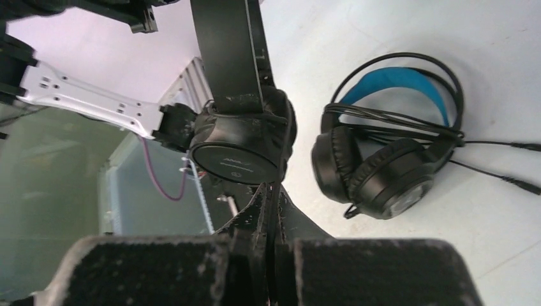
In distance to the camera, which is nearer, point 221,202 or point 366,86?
point 366,86

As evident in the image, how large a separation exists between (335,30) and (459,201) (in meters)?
0.35

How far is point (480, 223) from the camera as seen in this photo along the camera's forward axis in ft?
1.00

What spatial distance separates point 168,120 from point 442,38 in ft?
1.51

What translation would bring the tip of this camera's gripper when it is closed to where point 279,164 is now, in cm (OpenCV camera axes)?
(0.5, -1.0, 3.1)

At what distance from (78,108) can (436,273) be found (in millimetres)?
509

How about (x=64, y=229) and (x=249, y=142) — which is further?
(x=64, y=229)

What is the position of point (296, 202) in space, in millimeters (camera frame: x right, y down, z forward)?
(39, 82, 460)

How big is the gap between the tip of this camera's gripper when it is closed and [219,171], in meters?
0.07

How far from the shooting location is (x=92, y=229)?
152.9 cm

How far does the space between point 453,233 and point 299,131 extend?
0.900 feet

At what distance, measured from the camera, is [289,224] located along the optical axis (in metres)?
0.09

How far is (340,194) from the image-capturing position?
0.34 meters

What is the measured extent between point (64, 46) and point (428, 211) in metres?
0.82

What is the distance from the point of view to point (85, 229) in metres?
1.51

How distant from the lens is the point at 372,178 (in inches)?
11.60

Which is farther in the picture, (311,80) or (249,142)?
(311,80)

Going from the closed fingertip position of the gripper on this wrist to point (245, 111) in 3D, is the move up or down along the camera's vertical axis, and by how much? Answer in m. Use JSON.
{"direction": "up", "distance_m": 0.042}

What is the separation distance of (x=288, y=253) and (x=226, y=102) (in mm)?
124

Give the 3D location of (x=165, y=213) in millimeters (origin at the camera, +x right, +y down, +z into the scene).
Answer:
(-267, 150, 681)

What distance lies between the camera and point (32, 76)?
389 millimetres

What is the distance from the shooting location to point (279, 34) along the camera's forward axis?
0.59 metres

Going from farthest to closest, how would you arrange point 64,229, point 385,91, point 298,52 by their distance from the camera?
1. point 64,229
2. point 298,52
3. point 385,91

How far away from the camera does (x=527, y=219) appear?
0.28m

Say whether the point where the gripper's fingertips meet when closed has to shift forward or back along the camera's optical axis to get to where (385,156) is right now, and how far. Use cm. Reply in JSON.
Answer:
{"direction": "forward", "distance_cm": 14.6}

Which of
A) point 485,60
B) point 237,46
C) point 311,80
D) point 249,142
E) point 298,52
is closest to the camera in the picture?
point 237,46

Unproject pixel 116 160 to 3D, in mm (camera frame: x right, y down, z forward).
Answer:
(-538, 26, 939)
